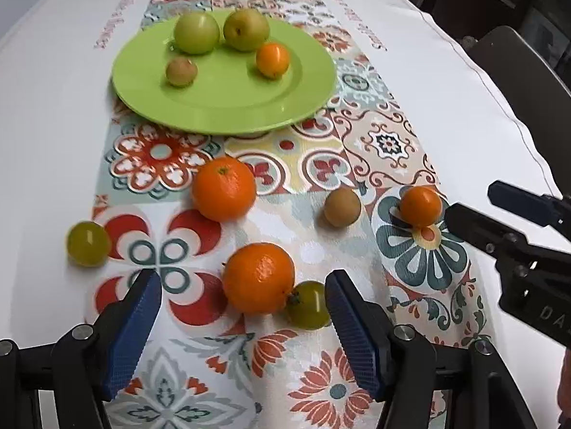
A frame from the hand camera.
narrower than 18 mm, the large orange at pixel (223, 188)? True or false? False
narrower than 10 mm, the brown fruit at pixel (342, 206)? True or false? False
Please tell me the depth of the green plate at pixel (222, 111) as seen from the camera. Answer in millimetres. Close to 231 mm.
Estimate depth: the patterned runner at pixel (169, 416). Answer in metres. It's about 0.128 m away.
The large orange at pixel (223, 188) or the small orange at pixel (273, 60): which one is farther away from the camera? Looks like the small orange.
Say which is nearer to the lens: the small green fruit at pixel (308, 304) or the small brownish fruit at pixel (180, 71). The closer one is the small green fruit.
